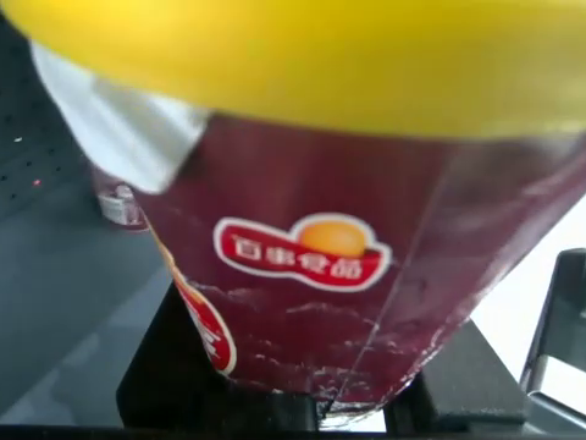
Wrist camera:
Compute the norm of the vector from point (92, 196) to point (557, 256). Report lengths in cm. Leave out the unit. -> 57.8
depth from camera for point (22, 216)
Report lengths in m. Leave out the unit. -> 0.375
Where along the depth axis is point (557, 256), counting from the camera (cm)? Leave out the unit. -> 55.7
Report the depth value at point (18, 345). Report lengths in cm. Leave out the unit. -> 30.0
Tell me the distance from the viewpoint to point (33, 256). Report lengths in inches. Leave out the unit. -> 13.8
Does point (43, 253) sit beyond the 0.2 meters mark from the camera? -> Yes.
